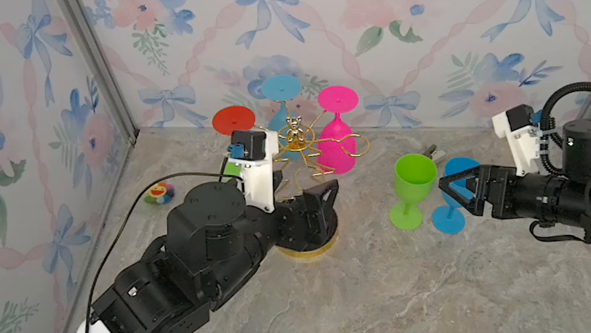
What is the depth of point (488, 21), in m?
1.031
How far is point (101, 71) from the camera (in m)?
1.083
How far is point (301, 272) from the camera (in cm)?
97.7
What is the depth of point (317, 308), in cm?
92.9
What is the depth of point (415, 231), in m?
1.044
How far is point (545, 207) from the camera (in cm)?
56.5
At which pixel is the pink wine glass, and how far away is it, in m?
(337, 140), 0.809 m
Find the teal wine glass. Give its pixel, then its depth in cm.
(281, 89), 88.1 cm
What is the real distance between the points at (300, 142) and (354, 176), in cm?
35.0
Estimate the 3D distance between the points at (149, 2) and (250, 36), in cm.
21.9
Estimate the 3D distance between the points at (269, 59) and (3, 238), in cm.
64.1
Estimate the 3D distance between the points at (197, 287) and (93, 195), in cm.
79.0
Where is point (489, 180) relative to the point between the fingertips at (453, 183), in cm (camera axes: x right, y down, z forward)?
1.9, -0.5, -9.5
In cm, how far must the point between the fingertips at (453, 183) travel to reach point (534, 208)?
13.1
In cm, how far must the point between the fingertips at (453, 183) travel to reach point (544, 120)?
15.2
